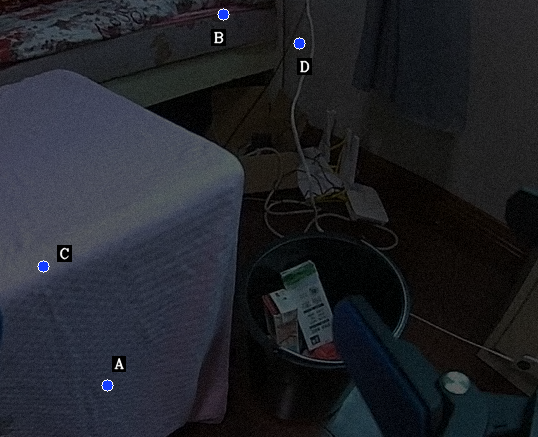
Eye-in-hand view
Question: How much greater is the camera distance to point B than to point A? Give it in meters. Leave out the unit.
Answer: 0.600

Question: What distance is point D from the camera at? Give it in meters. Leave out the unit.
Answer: 1.168

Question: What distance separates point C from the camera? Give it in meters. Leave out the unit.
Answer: 0.276

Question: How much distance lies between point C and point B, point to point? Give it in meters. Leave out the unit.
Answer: 0.925

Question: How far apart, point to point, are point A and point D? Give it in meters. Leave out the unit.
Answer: 1.111

